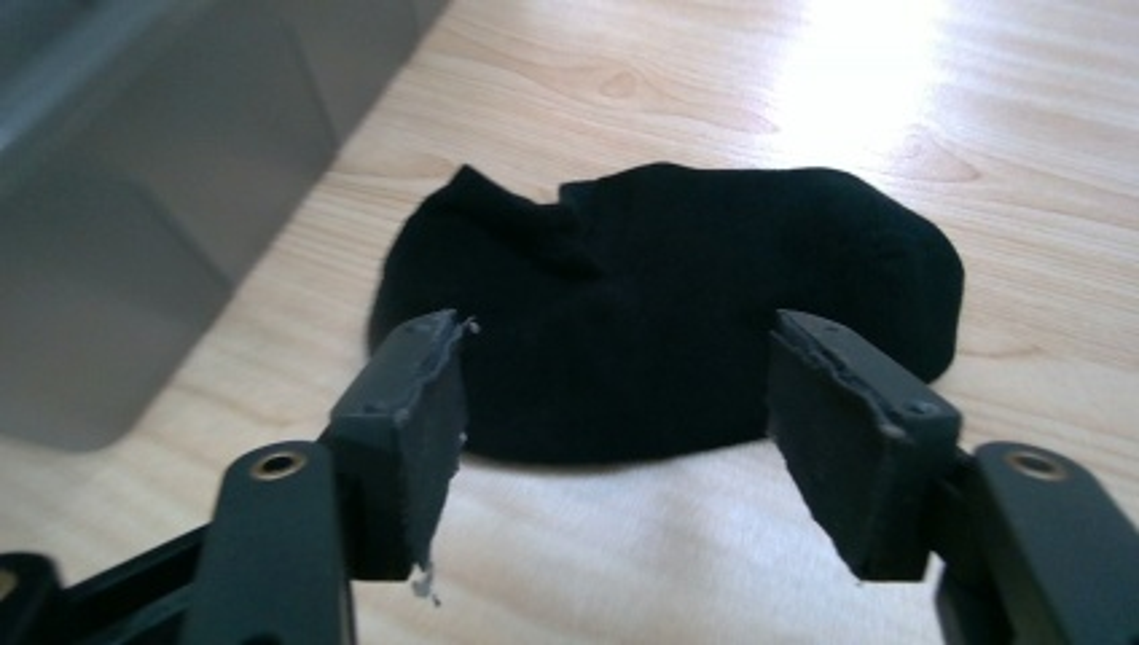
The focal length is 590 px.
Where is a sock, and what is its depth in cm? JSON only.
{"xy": [672, 294], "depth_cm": 16.0}
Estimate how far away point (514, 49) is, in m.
0.22
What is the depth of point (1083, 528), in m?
0.06
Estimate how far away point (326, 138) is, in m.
0.18
